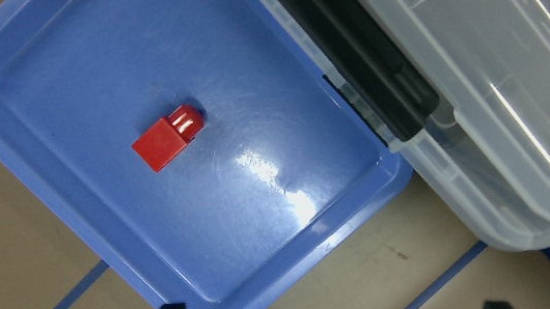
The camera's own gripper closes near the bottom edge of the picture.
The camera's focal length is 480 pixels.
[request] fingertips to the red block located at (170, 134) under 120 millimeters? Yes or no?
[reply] No.
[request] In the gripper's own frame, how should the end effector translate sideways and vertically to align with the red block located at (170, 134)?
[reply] Left: 118 millimeters, up: 34 millimeters.
